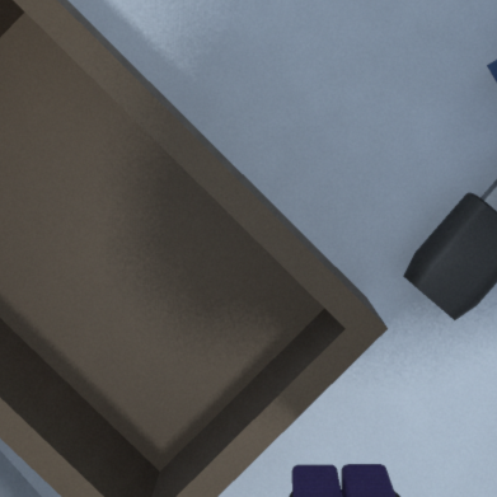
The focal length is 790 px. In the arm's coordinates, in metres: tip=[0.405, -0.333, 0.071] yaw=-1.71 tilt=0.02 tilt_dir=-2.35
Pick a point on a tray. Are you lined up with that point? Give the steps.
Tray: at (84, 248)
Where the gripper would land: (316, 385)
Error right in the picture ≈ -0.054 m
Error up in the picture ≈ 0.035 m
Picture right, in the arm's axes = (cos(yaw), sin(yaw)) = (cos(-1.71), sin(-1.71)) = (-0.139, -0.990)
Picture up, in the arm's axes = (-sin(yaw), cos(yaw)) = (0.990, -0.139)
Move = error right × picture right + error up × picture up = -0.054 × (-0.139, -0.990) + 0.035 × (0.990, -0.139) = (0.042, 0.049) m
Goal = tip + move = (0.405, -0.333) + (0.042, 0.049) = (0.447, -0.284) m
Length of the move = √(0.042² + 0.049²) = 0.065 m
Lined up (within 0.02 m)? 0.065 ≥ 0.02, so no
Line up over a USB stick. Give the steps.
USB stick: at (478, 242)
Where the gripper would land: (316, 385)
Error right in the picture ≈ 0.036 m
Error up in the picture ≈ 0.035 m
Picture right, in the arm's axes = (cos(yaw), sin(yaw)) = (cos(-1.71), sin(-1.71)) = (-0.139, -0.990)
Picture up, in the arm's axes = (-sin(yaw), cos(yaw)) = (0.990, -0.139)
Move = error right × picture right + error up × picture up = 0.036 × (-0.139, -0.990) + 0.035 × (0.990, -0.139) = (0.030, -0.041) m
Goal = tip + move = (0.405, -0.333) + (0.030, -0.041) = (0.435, -0.374) m
Length of the move = √(0.030² + (-0.041)²) = 0.051 m
Lined up before the move (within 0.02 m)? 0.051 ≥ 0.02, so no
